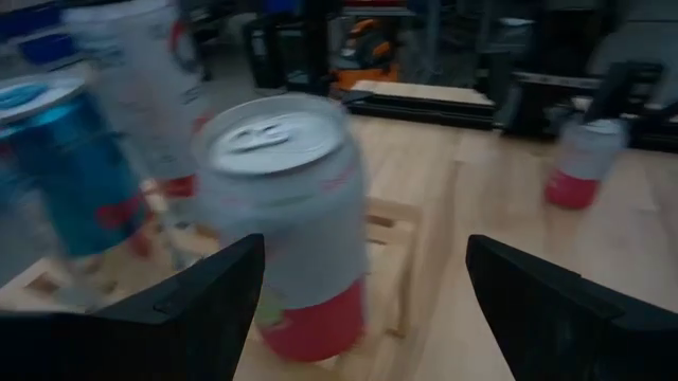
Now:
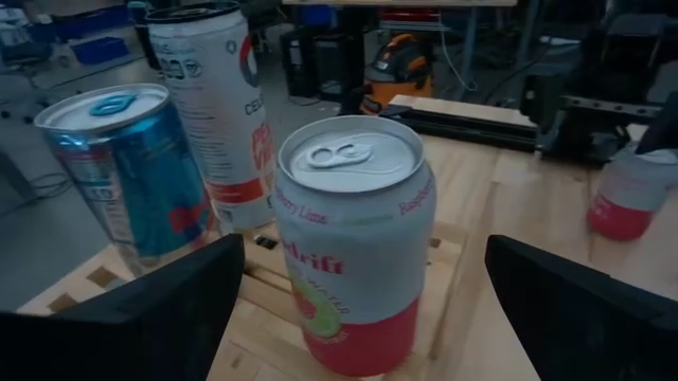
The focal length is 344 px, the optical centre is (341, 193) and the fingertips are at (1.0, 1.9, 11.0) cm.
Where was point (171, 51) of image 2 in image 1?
[91, 38]
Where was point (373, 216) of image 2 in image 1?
[292, 196]
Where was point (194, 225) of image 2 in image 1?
[127, 222]
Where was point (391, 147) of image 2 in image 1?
[314, 125]
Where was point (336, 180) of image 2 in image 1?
[253, 161]
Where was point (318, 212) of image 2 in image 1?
[238, 196]
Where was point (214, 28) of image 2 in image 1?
[136, 11]
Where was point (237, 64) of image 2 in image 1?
[167, 49]
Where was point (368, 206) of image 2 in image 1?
[287, 186]
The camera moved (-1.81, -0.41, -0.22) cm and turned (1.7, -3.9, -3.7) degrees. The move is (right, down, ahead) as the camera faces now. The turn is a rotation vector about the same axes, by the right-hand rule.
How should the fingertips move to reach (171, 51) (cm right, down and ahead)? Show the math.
Same point in image 1: (91, 38)
Lens distortion: small
With the camera's turn undone = (91, 38) rotated by (-1.7, 3.9, 3.7) degrees = (137, 42)
Disparity in x = 137 - 171 = -34 px
Pixels from centre = 137 - 341 = -204 px
Depth = (focal length * move right - pixels from centre * move ahead) / disparity = (344 * (-1.81) - (-204) * (-0.22)) / (-34) = (-622.64 - 44.88) / (-34) = -667.52 / (-34) = 19.6 cm
Right of the camera ~ -9.8 cm
Down from the camera ~ -8.2 cm
From the fingertips = (right, down, depth) - fingertips = (-9.8, -8.2, 19.6) - (1.0, 1.9, 11.0) = (-10.8, -10.1, 8.6) cm
Is that point where the fingertips would close? no
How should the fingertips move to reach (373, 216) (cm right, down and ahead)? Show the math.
Same point in image 1: (292, 196)
Lens distortion: small
With the camera's turn undone = (292, 196) rotated by (-1.7, 3.9, 3.7) degrees = (315, 204)
Disparity in x = 315 - 373 = -58 px
Pixels from centre = 315 - 341 = -26 px
Depth = (focal length * move right - pixels from centre * move ahead) / disparity = (344 * (-1.81) - (-26) * (-0.22)) / (-58) = (-622.64 - 5.72) / (-58) = -628.36 / (-58) = 10.8 cm
Right of the camera = (x - centre x) * depth / focal length = (373 - 341) * 10.8 / 344 = 1.0 cm
Down from the camera = (y - centre y) * depth / focal length = (216 - 193) * 10.8 / 344 = 0.7 cm
From the fingertips = (right, down, depth) - fingertips = (1.0, 0.7, 10.8) - (1.0, 1.9, 11.0) = (0.0, -1.2, -0.2) cm
Is that point where the fingertips would close? maybe
